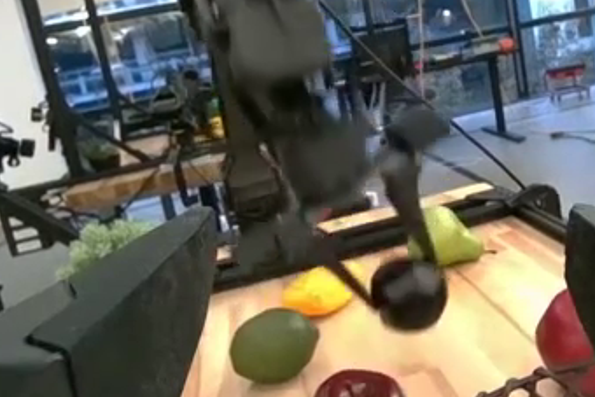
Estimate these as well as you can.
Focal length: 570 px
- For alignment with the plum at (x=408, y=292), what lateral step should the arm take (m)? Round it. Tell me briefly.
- For the plum at (x=408, y=292): 0.03m to the right.
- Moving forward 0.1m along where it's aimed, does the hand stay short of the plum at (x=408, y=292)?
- Yes.
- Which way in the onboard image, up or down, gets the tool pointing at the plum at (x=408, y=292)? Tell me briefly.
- Down from the camera's view.
